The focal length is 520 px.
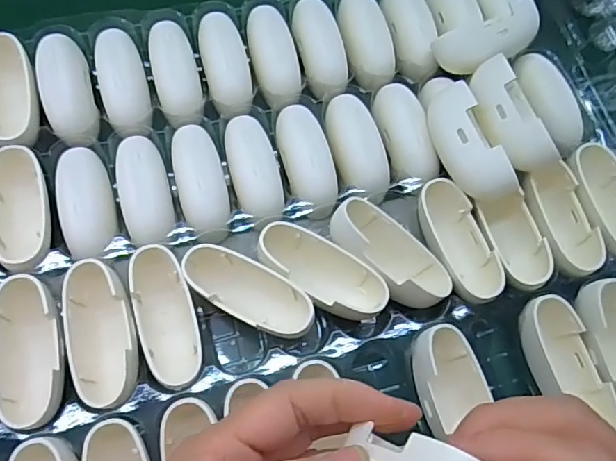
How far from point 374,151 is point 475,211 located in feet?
0.22

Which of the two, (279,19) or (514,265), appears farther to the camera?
(279,19)

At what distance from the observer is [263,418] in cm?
19.0

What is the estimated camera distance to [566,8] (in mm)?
367

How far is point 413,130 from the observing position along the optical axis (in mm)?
299

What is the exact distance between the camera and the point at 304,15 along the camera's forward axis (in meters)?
0.33

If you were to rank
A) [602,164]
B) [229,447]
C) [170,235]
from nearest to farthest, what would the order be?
[229,447] < [170,235] < [602,164]

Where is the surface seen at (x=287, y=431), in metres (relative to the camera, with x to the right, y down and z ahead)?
(-0.007, 0.073, 0.191)

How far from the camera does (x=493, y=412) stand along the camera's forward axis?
16.9 cm

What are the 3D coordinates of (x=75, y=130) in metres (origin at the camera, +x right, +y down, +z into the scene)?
(-0.133, -0.057, 0.300)

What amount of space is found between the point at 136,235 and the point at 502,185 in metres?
0.19

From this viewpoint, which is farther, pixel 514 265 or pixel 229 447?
pixel 514 265

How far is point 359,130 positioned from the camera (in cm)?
30.8

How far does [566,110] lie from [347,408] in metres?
0.23

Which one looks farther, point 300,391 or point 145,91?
point 145,91

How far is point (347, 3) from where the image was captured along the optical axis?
343 millimetres

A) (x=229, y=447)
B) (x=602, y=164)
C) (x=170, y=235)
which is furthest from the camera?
(x=602, y=164)

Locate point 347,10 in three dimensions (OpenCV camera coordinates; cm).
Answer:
(2.6, -14.4, 34.2)

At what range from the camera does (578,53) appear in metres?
0.36

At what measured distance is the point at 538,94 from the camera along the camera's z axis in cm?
32.0

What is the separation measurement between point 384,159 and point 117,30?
17.8 centimetres

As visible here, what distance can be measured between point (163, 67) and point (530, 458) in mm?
278
